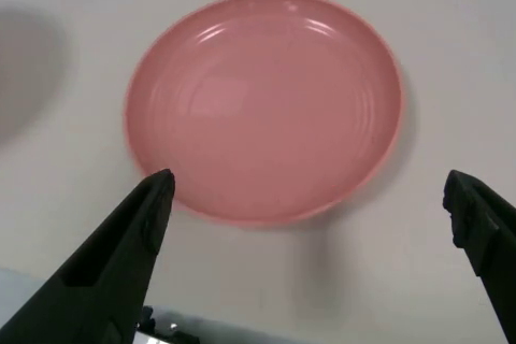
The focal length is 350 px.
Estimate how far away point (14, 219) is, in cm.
21.5
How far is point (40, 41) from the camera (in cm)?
26.8
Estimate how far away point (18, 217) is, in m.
0.21
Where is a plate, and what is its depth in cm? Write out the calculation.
Location: (262, 103)
Edges: (125, 110), (400, 110)
Span in the image = 400 − 125 = 275 px
Actual span ≈ 16.5 cm
Distance from the camera = focal length × actual span / span in the image = 350 × 16.5 / 275 = 21.0 cm
